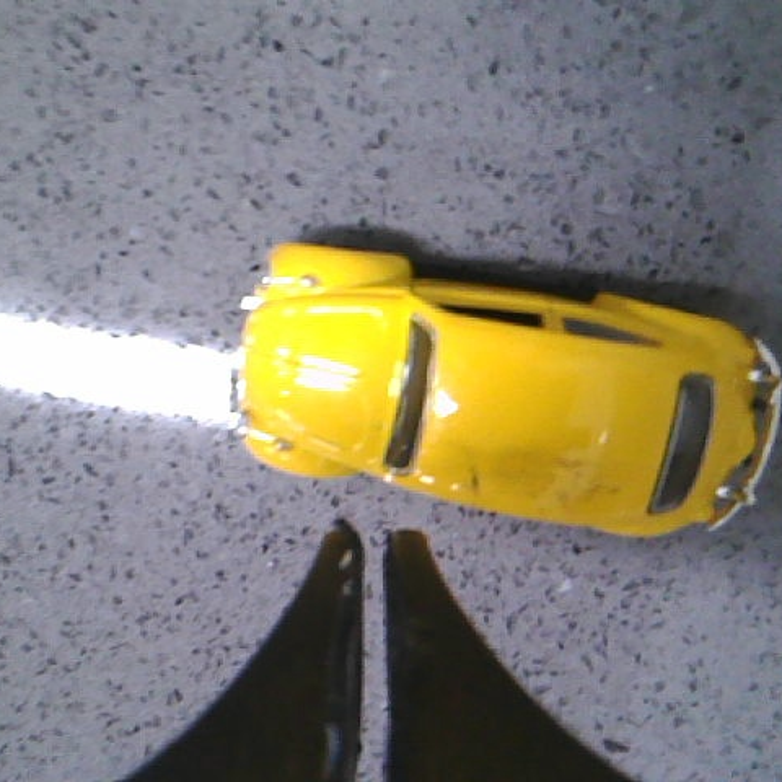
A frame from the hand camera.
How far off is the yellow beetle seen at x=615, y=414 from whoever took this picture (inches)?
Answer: 5.6 inches
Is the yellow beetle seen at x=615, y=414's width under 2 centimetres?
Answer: Nope
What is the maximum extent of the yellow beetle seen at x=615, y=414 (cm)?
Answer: 10.5 centimetres
